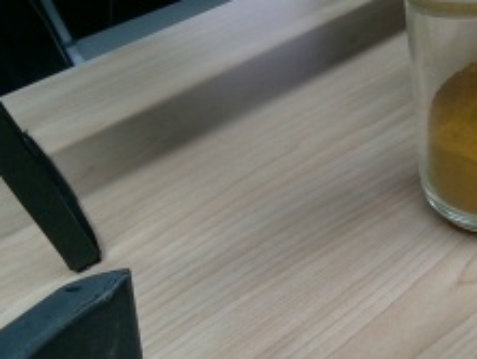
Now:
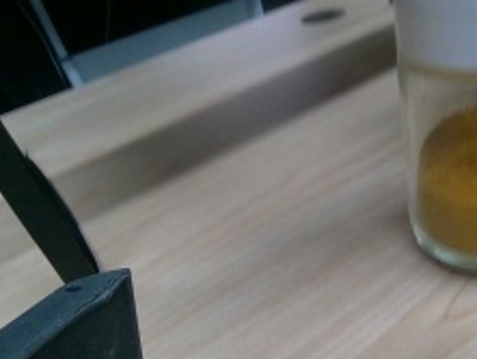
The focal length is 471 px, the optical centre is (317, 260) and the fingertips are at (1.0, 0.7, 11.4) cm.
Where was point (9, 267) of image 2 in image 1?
[8, 243]
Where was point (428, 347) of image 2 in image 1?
[442, 313]
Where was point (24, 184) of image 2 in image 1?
[23, 164]
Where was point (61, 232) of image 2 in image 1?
[60, 209]
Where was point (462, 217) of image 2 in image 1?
out of view
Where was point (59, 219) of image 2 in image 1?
[58, 196]
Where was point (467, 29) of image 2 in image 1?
out of view
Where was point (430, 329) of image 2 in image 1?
[444, 295]
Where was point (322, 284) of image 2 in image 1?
[329, 251]
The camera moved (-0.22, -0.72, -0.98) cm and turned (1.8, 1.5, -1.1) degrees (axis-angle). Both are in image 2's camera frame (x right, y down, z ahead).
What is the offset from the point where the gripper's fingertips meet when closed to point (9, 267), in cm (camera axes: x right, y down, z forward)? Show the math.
Same point in image 1: (8, 243)
Lens distortion: small
With the camera's turn undone = (8, 243) rotated by (-1.8, -1.5, 1.1) degrees = (-9, 251)
Shift in x = -9 − 9 = -18 px
Pixels from centre = -9 − 317 = -326 px
Depth = (focal length × move right − pixels from centre × move ahead) ÷ shift = (471 × (-0.22) − (-326) × (-0.98)) ÷ (-18) = (-103.62 − 319.48) ÷ (-18) = -423.1 ÷ (-18) = 23.5 cm
Right of the camera = (x − centre x) × depth ÷ focal length = (9 − 317) × 23.5 ÷ 471 = -15.4 cm
Down from the camera = (y − centre y) × depth ÷ focal length = (267 − 260) × 23.5 ÷ 471 = 0.3 cm
From the fingertips = (right, down, depth) − fingertips = (-15.4, 0.3, 23.5) − (1.0, 0.7, 11.4) = (-16.4, -0.4, 12.1) cm
Would the fingertips close on that exact spot? no
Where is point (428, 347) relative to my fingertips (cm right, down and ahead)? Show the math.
Same point in image 1: (442, 313)
Lens distortion: small
With the camera's turn undone = (442, 313) rotated by (-1.8, -1.5, 1.1) degrees = (428, 330)
Shift in y = 330 − 347 = -17 px
Pixels from centre = 330 − 260 = 70 px
Depth = (focal length × move down − pixels from centre × move ahead) ÷ shift = (471 × (-0.72) − 70 × (-0.98)) ÷ (-17) = (-339.12 − (-68.6)) ÷ (-17) = -270.52 ÷ (-17) = 15.9 cm
Right of the camera = (x − centre x) × depth ÷ focal length = (428 − 317) × 15.9 ÷ 471 = 3.7 cm
Down from the camera = (y − centre y) × depth ÷ focal length = (347 − 260) × 15.9 ÷ 471 = 2.9 cm
From the fingertips = (right, down, depth) − fingertips = (3.7, 2.9, 15.9) − (1.0, 0.7, 11.4) = (2.7, 2.2, 4.5) cm
Would the fingertips close on that exact spot? no
